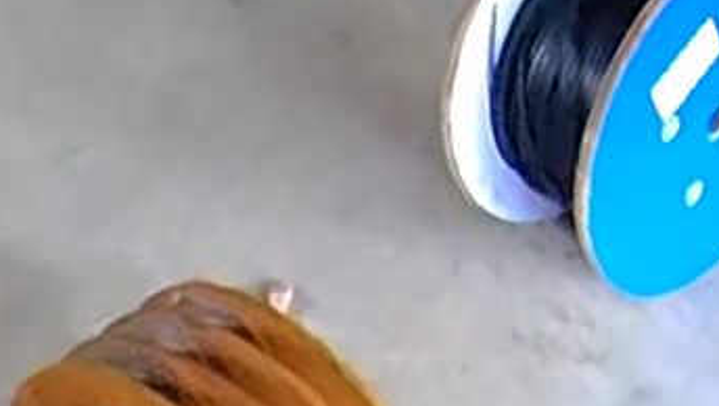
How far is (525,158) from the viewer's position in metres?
1.45

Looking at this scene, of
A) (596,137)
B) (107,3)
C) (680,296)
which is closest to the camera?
(596,137)

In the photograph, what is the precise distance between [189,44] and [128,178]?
28.7cm

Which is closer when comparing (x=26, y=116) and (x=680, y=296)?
(x=680, y=296)

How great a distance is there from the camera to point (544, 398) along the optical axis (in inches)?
53.42

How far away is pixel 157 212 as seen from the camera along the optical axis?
5.502 ft

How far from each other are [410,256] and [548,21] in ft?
1.19

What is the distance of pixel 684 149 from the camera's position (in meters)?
1.43

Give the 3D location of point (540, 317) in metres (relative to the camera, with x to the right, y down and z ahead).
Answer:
(0.198, 0.125, 1.492)

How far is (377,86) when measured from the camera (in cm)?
196.5

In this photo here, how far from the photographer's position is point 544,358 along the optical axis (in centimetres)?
141.4

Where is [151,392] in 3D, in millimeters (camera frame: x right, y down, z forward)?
(-92, 85, 625)

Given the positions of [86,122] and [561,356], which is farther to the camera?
[86,122]

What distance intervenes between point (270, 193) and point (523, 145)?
39.7 cm

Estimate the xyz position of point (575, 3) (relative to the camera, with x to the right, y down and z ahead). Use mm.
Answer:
(225, -208, 1415)

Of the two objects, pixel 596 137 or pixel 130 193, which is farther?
pixel 130 193

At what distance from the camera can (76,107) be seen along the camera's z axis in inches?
71.15

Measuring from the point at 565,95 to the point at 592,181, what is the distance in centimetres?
10.7

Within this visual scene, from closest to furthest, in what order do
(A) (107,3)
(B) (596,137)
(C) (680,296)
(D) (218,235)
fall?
(B) (596,137) → (C) (680,296) → (D) (218,235) → (A) (107,3)

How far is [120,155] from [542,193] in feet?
1.83

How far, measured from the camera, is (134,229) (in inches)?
65.59

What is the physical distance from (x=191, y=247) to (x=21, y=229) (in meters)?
0.22

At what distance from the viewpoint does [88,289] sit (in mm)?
1627
